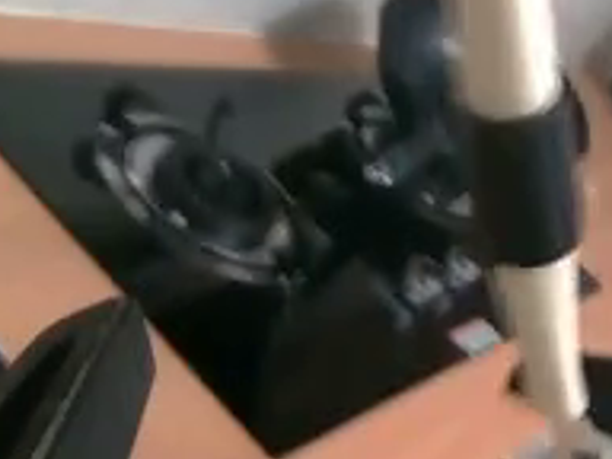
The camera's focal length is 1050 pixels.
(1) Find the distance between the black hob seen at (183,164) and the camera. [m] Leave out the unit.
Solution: 0.825
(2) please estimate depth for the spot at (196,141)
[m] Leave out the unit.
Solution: 0.854
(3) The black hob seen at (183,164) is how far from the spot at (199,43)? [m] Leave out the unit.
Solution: 0.252
